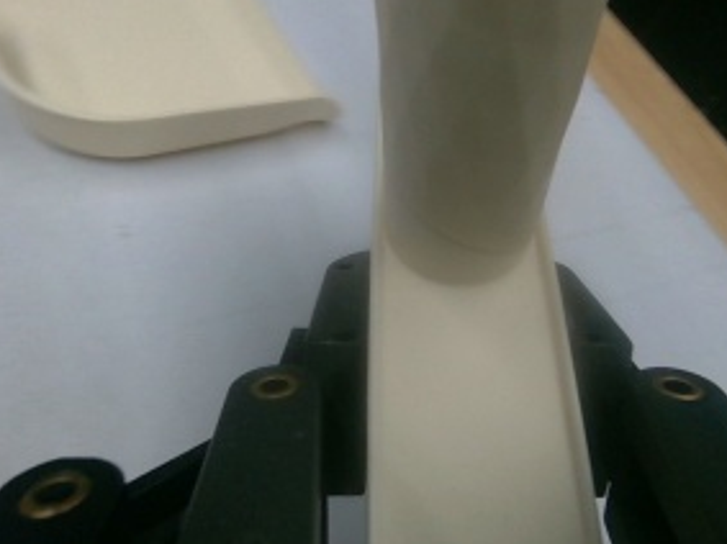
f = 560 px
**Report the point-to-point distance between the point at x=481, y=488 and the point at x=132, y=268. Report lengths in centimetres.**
about 12.7 cm

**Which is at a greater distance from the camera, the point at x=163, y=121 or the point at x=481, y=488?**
the point at x=163, y=121

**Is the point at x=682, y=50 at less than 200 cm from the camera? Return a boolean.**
true

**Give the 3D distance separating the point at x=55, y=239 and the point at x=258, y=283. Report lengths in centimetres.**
about 5.7 cm

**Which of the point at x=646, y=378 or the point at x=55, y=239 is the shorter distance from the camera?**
the point at x=646, y=378

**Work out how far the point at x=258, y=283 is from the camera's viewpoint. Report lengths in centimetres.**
about 17.0 cm

